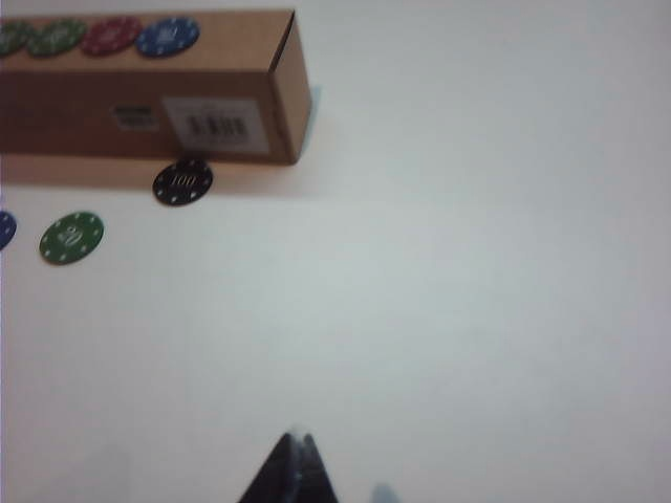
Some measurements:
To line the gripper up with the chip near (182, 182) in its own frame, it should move 9.9 centimetres to the left and 4.4 centimetres down.
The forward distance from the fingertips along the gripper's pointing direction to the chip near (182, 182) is 22.5 centimetres.
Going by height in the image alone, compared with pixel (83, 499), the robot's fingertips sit higher.
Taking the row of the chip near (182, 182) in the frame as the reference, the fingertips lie below it.
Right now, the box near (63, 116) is 30.3 centimetres from the gripper tips.
